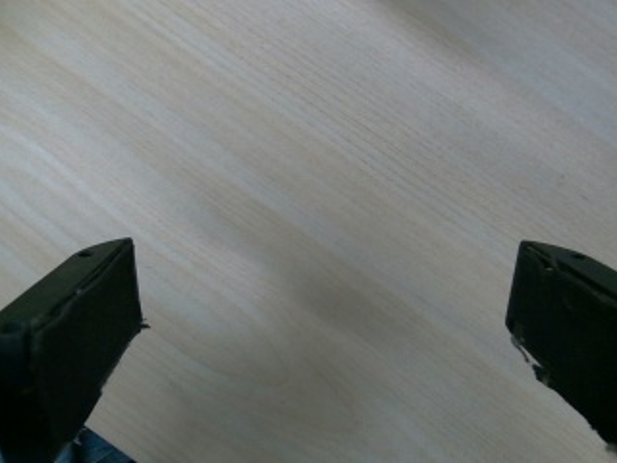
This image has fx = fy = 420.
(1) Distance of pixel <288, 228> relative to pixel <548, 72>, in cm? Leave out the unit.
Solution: 9.7
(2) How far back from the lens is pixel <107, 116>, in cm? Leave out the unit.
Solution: 14.2
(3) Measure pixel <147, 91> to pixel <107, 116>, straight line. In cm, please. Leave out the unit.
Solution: 1.7
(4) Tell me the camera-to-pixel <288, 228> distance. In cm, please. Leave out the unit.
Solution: 14.4
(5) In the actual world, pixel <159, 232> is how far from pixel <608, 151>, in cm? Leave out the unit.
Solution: 15.1
